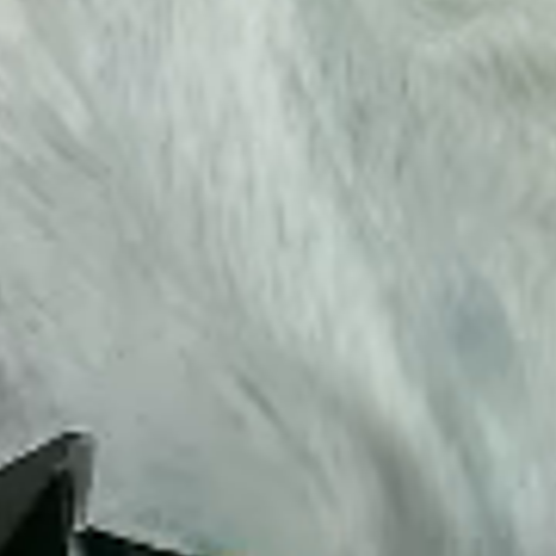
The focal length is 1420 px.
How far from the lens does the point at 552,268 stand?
408 millimetres

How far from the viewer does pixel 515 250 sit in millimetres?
413

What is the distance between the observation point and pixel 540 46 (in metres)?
0.432

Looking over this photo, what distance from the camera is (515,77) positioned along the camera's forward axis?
43.0cm

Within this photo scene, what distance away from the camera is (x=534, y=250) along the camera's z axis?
41.2 centimetres

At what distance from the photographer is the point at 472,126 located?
16.93 inches

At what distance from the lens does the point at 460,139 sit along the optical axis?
1.410 ft

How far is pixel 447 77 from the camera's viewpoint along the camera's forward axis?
438mm

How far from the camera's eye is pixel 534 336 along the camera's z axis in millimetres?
399
